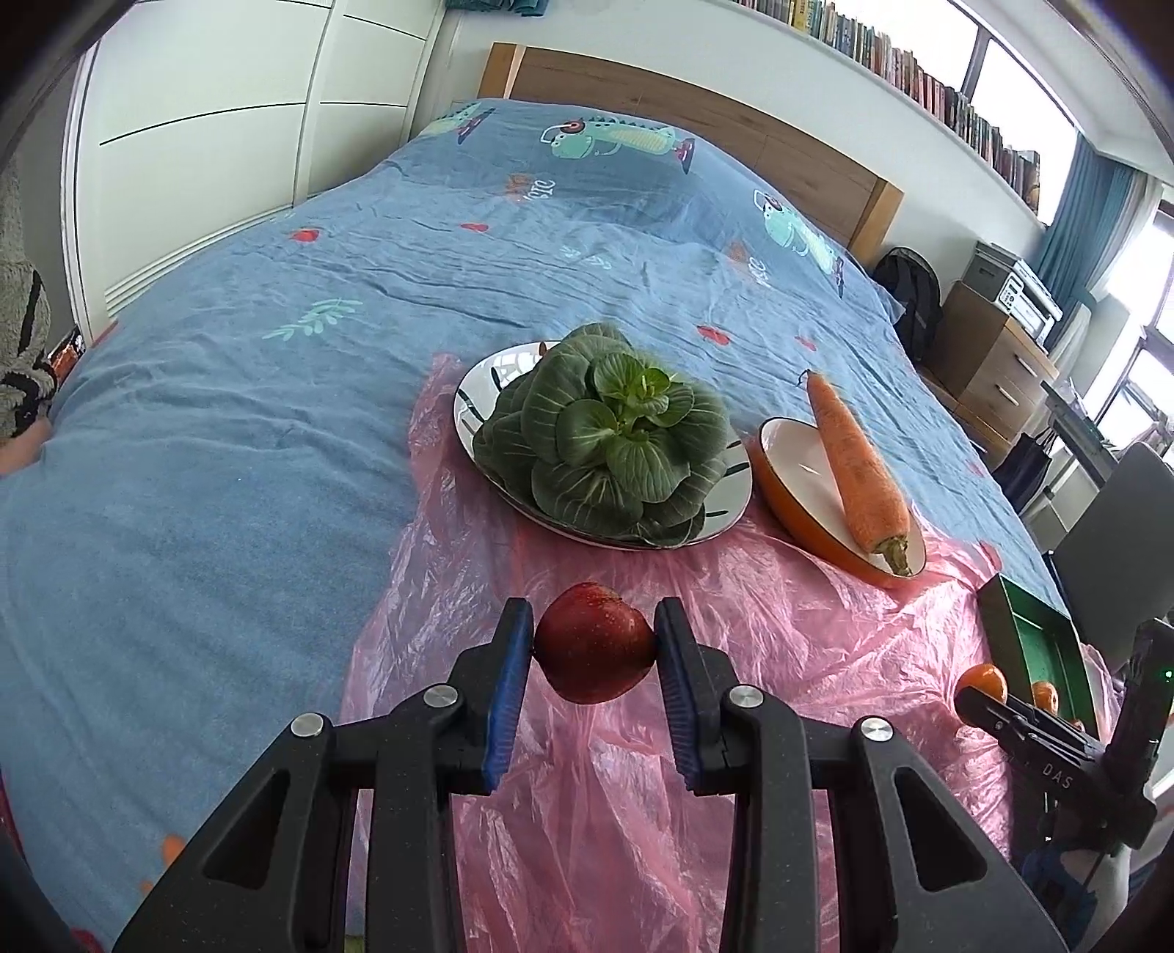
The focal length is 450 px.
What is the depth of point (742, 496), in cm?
25.9
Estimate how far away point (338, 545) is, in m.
0.176
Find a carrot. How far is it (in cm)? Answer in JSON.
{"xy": [874, 504], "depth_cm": 28.3}
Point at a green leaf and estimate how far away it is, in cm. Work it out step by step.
Pixel: (585, 425)
Edge pixels: (587, 399), (587, 465)
Apparent size = 465 - 399 = 66 px
True size ≈ 2.9 cm
Distance = focal length × true size / apparent size = 450 × 2.9 / 66 = 19.8 cm
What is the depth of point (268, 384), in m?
0.228
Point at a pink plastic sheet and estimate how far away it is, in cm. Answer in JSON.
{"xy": [593, 848], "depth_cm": 11.6}
